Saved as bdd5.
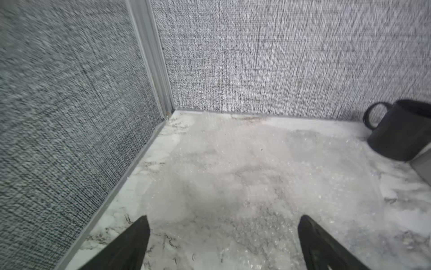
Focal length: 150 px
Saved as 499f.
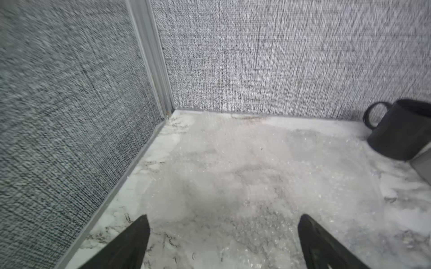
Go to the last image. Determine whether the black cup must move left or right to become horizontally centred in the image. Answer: left
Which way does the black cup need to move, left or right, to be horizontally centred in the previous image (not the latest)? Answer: left
